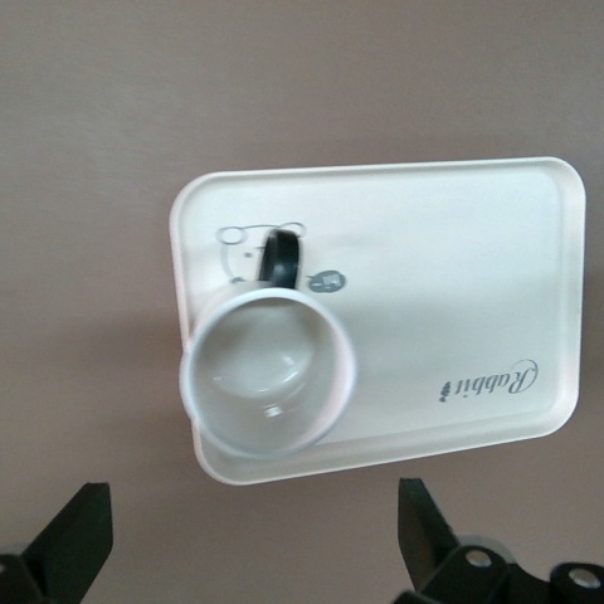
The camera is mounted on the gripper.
If the camera turned toward the tray at column 448, row 263 and badly overshot, from which edge of the view would the tray at column 448, row 263 leave, right or left?
(A) right (B) left
B

If paint floods the photo upward from the bottom, does the cup stay clear of it longer than the black handle?
(A) no (B) yes
A

